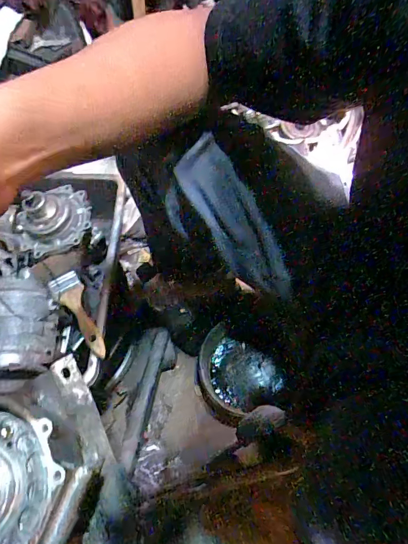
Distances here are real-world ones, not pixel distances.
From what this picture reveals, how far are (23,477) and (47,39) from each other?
1.020 metres

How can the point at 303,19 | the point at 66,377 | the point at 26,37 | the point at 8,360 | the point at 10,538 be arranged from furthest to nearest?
the point at 26,37 > the point at 8,360 > the point at 66,377 > the point at 303,19 > the point at 10,538

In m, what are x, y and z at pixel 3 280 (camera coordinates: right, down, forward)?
(-0.308, 0.013, 0.577)

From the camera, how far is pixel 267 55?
0.338m

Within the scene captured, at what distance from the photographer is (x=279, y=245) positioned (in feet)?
1.633

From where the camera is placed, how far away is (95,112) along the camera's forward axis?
256mm

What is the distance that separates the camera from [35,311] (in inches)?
22.31

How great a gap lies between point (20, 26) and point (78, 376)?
915 millimetres

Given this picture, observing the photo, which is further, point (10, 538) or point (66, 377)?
point (66, 377)

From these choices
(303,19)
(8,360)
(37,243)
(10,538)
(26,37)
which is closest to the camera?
(10,538)

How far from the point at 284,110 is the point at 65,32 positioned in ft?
2.746

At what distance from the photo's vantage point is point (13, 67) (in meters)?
0.934

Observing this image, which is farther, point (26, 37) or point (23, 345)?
point (26, 37)

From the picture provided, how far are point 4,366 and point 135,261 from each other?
0.441 metres

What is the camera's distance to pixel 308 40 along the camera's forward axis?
13.12 inches

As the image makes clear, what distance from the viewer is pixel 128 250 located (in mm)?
935

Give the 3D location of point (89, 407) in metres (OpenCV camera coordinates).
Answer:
(-0.109, 0.129, 0.357)

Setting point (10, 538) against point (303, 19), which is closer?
point (10, 538)

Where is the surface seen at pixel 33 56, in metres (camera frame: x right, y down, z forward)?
(-0.427, -0.541, 0.945)

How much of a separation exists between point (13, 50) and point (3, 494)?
3.313 feet

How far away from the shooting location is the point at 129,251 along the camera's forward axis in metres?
0.935

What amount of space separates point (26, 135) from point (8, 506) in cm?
24.2

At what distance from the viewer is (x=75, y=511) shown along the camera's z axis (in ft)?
0.827
